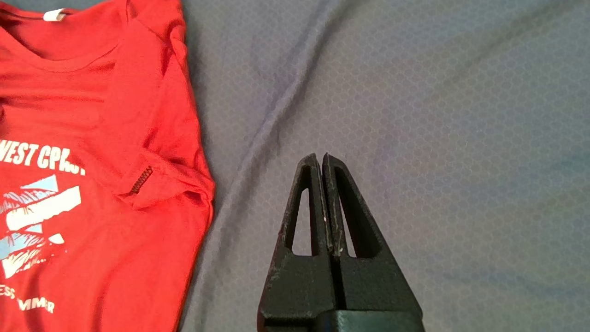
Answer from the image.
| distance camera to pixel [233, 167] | 29 cm. |
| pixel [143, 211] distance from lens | 30 cm. |
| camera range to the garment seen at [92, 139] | 32 cm. |
